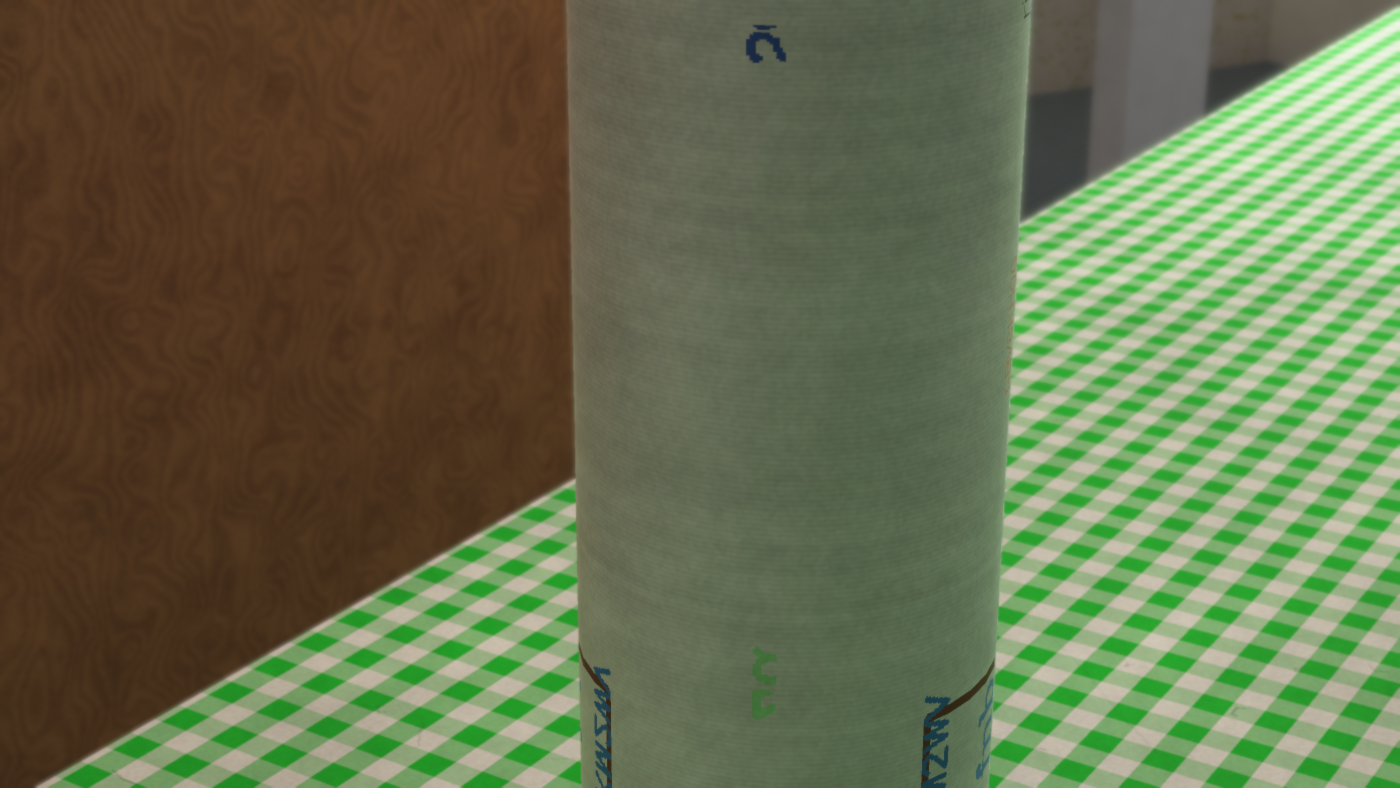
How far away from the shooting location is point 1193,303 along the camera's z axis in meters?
0.519

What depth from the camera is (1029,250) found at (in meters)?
0.555

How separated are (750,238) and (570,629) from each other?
0.451 ft

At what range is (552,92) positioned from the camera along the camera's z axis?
0.770 m

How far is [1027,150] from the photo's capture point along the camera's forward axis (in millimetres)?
3917

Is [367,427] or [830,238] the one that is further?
[367,427]

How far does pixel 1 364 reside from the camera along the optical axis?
0.590 meters

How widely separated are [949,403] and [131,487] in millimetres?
424

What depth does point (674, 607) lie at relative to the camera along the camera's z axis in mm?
266

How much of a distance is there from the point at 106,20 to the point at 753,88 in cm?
39.6

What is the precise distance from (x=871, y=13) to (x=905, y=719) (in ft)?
0.279

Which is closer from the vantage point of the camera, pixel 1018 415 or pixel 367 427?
pixel 1018 415

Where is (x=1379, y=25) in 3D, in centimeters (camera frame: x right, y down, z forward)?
(23.5, -12.8, 79.2)

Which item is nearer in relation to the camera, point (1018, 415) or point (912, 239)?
point (912, 239)

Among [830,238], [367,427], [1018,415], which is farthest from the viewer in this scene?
[367,427]

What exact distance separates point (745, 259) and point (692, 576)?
0.129ft

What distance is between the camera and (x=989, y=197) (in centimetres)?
25.4

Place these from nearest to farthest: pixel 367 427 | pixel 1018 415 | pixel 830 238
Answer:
1. pixel 830 238
2. pixel 1018 415
3. pixel 367 427

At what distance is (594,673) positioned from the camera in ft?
0.924

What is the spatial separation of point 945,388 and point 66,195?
0.393 m

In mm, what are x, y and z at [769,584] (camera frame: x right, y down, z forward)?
(8, 22, 260)

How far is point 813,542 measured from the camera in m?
0.258

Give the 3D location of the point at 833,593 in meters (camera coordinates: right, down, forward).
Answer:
(0.015, 0.023, 0.261)
